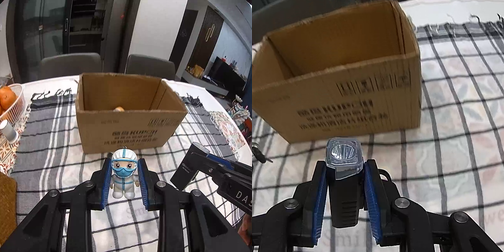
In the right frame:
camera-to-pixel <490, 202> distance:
22.8 centimeters.
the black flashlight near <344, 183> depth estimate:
10.7 centimeters.
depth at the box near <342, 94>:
21.9 centimeters.
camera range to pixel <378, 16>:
27.7 centimeters.
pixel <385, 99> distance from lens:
23.5 centimeters.
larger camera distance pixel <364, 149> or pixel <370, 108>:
Pixel <364, 149>.
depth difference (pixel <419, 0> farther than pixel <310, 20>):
26.5 centimeters.
